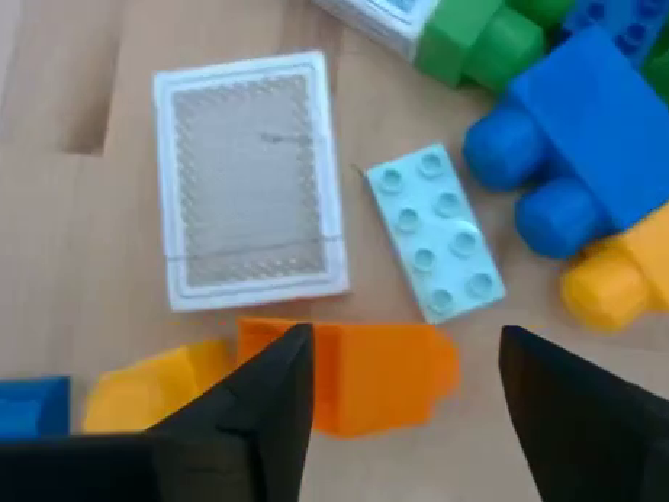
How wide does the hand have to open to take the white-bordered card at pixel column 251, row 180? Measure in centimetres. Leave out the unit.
6.3
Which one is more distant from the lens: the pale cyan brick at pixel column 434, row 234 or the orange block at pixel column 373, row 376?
pale cyan brick
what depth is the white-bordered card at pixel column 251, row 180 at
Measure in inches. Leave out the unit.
6.6
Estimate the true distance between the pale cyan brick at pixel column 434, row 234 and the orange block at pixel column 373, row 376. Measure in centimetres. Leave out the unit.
6.2
